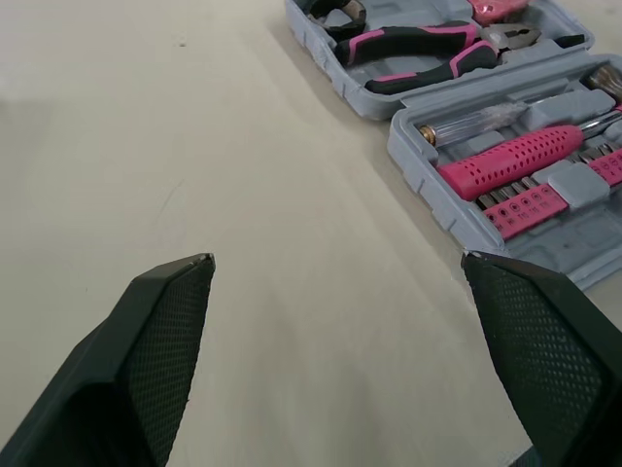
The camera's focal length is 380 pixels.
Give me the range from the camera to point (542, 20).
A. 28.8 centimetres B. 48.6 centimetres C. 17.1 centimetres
A. 28.8 centimetres
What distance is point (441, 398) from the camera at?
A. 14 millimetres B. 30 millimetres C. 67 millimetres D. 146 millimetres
D. 146 millimetres
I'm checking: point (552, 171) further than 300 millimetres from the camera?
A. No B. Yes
A. No
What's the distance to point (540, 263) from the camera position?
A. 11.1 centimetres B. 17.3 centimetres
B. 17.3 centimetres
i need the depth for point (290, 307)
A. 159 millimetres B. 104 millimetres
A. 159 millimetres
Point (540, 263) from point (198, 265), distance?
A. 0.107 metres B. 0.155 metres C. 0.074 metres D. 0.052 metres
B. 0.155 metres
